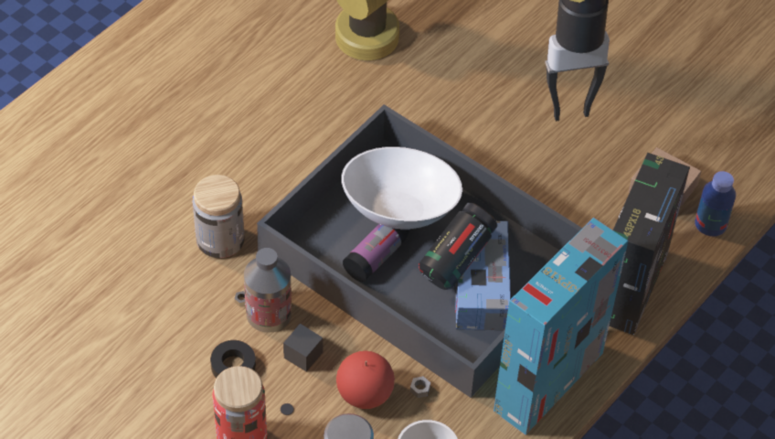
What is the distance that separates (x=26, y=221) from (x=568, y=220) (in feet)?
2.691

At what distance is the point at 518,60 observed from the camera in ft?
9.793

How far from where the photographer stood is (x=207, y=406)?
2.573 meters

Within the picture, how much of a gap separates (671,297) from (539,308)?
422 millimetres

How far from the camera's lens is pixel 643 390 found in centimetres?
353.8

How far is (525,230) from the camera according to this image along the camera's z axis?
2773 millimetres

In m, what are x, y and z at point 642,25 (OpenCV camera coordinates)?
(0.427, -0.325, 3.041)

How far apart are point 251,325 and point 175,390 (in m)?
0.152

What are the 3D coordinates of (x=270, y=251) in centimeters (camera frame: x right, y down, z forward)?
(-16.6, 4.6, 256.1)

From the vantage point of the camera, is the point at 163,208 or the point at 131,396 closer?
the point at 131,396

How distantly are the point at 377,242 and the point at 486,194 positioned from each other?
20.2cm

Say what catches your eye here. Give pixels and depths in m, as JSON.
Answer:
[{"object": "jar", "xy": [458, 246], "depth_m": 2.628}]

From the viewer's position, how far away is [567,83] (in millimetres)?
2958

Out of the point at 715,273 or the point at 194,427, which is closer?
the point at 194,427

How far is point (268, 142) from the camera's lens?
2866 mm

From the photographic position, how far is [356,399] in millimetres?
2532

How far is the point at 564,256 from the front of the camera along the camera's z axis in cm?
240.4
